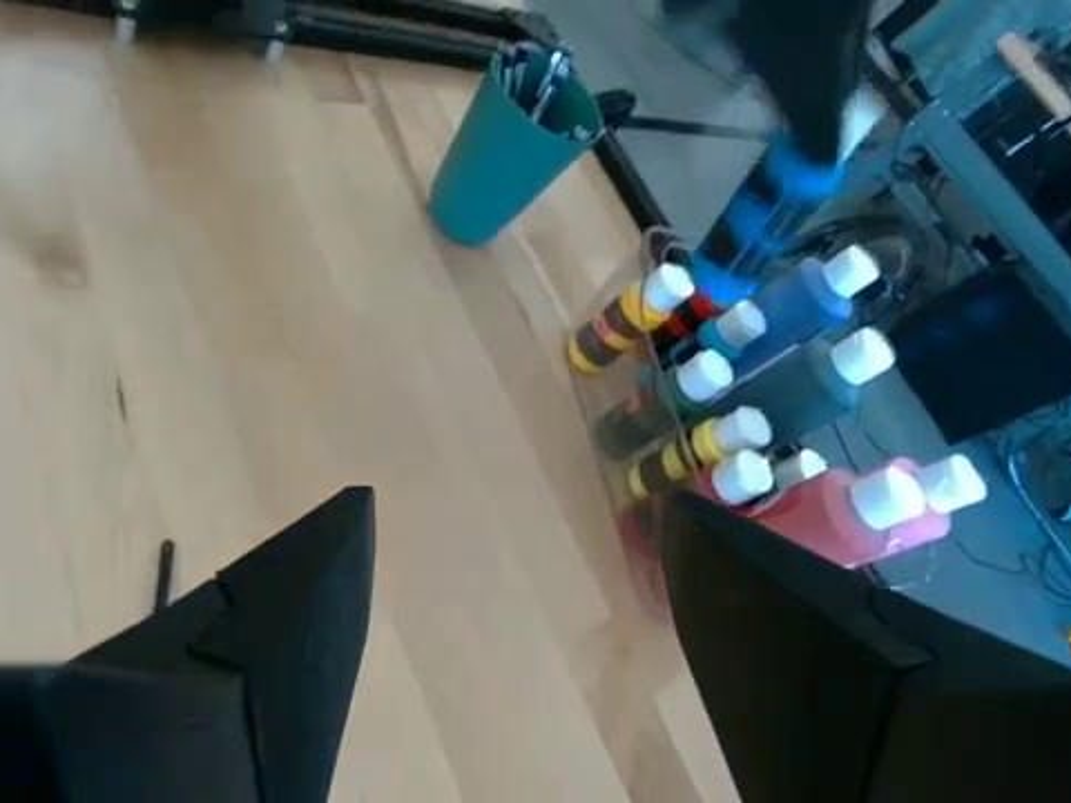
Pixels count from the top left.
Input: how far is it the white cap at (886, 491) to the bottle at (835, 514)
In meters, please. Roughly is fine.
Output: 0.03 m
